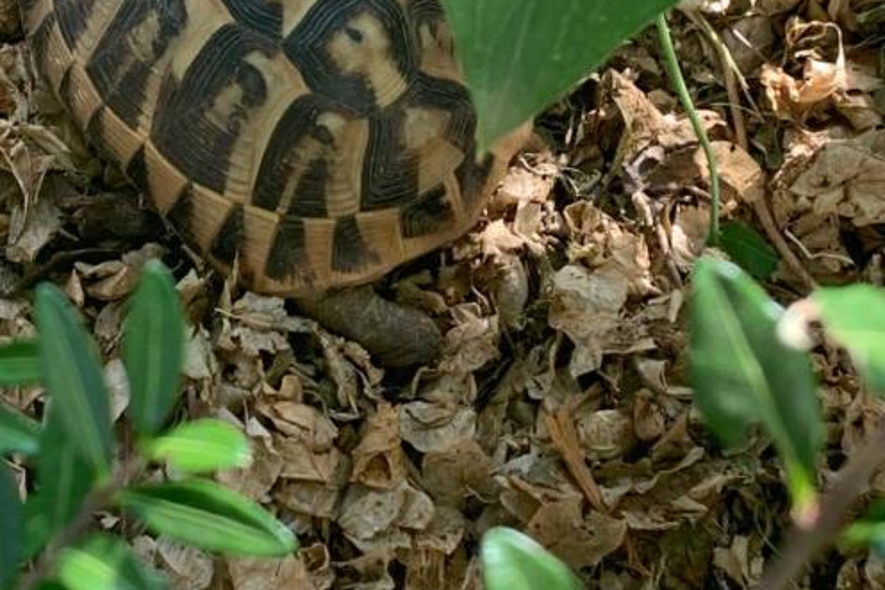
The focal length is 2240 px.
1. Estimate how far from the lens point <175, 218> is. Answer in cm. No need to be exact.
65 cm
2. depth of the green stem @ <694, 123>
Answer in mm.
601 mm
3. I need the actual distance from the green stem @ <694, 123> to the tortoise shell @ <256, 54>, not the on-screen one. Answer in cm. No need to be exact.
13 cm
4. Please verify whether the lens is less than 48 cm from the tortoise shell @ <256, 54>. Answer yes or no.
no
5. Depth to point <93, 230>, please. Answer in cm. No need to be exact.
66 cm
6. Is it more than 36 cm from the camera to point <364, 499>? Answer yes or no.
yes
